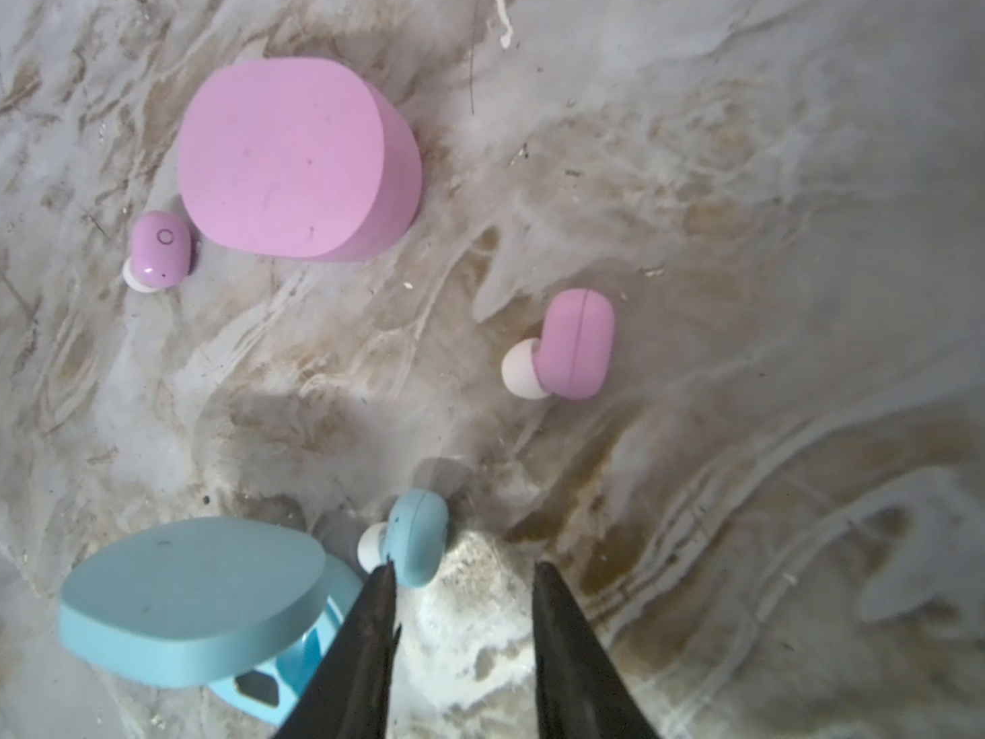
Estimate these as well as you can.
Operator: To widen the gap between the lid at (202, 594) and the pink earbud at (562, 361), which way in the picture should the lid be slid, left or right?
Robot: Left
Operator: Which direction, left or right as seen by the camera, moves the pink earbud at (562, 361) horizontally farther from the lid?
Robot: Right
